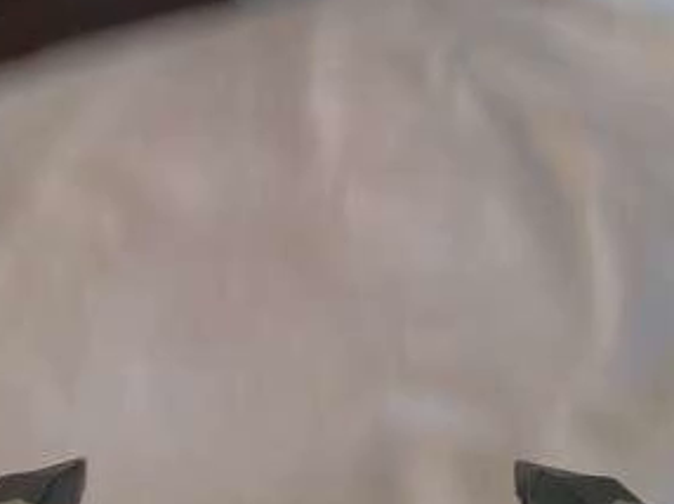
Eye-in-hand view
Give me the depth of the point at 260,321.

approximately 499 mm

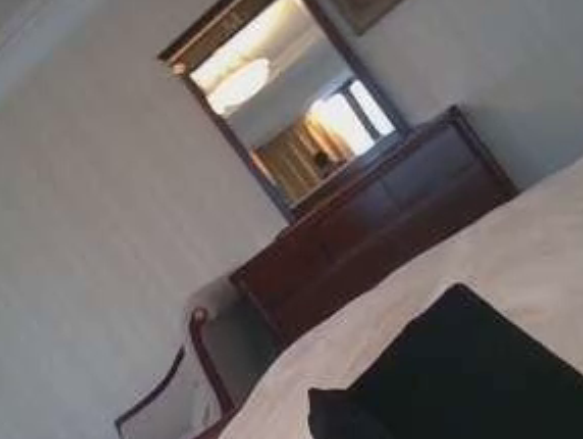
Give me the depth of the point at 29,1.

approximately 3785 mm

